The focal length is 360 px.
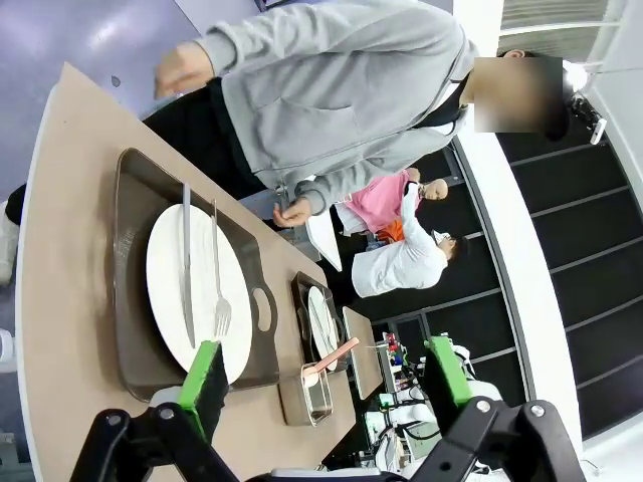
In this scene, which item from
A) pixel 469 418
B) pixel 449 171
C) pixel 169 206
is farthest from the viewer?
pixel 449 171

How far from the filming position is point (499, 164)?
439.4cm

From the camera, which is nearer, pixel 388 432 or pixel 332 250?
pixel 332 250

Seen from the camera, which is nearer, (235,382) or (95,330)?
(95,330)

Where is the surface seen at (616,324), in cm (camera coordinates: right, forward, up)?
(366.1, 337.6, -96.9)

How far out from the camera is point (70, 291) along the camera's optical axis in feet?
0.921

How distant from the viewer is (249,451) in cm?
49.8

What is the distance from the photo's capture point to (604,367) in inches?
130.29

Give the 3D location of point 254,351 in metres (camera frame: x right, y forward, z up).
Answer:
(-0.115, 0.613, -0.184)

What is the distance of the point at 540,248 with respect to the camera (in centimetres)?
397.5

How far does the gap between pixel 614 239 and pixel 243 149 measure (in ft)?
16.121

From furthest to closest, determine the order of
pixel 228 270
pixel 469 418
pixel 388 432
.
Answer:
pixel 388 432 > pixel 228 270 > pixel 469 418

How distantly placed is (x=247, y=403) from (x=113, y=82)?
1.618 m

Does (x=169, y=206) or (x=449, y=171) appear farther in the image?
(x=449, y=171)

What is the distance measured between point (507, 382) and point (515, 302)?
3.351ft

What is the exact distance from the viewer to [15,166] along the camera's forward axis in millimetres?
867

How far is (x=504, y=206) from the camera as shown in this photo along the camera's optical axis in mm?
4245

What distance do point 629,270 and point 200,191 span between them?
507.6 cm

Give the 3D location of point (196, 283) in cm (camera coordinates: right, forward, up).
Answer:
(-17.1, 48.1, -5.1)

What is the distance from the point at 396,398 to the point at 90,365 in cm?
289.2

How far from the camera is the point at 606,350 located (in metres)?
3.348

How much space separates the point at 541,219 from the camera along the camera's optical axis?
4.062m

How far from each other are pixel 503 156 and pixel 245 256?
4740 millimetres
